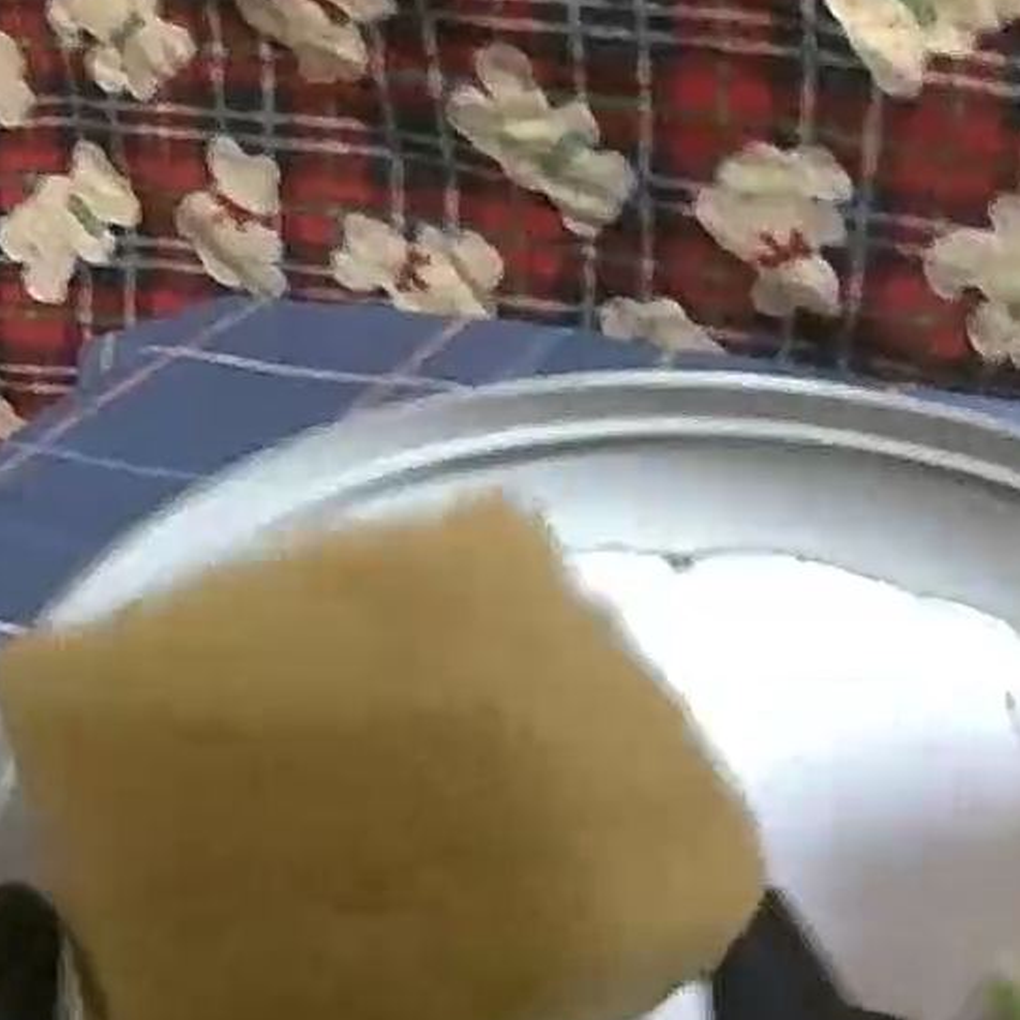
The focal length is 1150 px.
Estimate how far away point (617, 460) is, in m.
0.267
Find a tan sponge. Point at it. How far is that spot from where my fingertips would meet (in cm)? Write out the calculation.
Where the fingertips would meet: pixel (377, 913), depth ≈ 13.1 cm
Tan sponge: pixel (375, 824), depth ≈ 9.8 cm
Forward = object depth − fingertip depth = 9.8 − 13.1 = -3.3 cm
Right of the fingertips ≈ 0.0 cm
Down from the fingertips ≈ -1.7 cm
Straight-line distance = √(forward² + right² + down²) = √((-3.3)² + 0.0² + (-1.7)²) = 3.7 cm
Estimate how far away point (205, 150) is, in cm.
47.9
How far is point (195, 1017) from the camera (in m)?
0.089
